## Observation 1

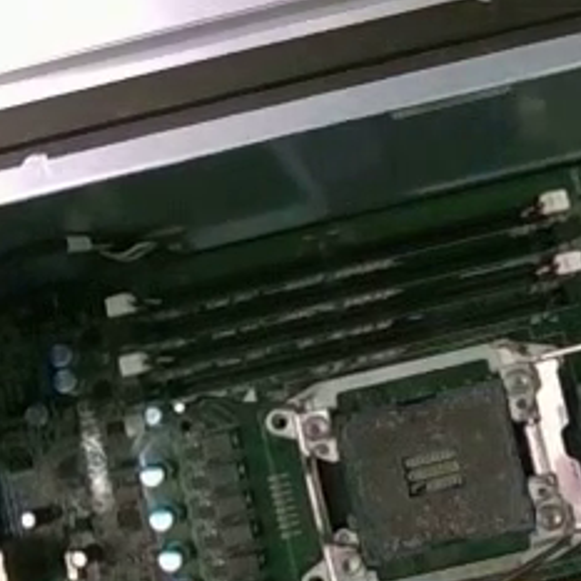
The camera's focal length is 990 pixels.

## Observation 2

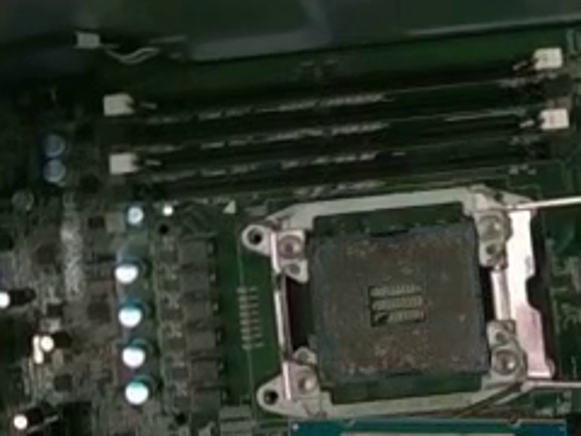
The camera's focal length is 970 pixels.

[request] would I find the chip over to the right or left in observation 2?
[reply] Right
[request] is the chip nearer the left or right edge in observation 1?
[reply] Right
